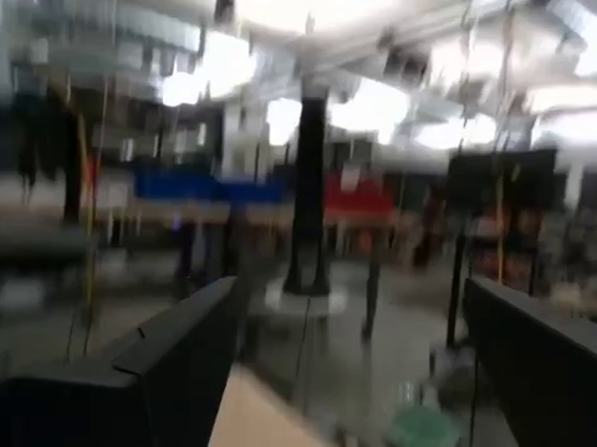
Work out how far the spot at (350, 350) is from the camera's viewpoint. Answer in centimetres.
290.1cm.
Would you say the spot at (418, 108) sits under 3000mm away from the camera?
No.
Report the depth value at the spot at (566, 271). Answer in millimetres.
2296mm.
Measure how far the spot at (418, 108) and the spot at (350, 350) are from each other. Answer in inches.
110.3in.
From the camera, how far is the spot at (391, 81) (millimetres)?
4421mm.
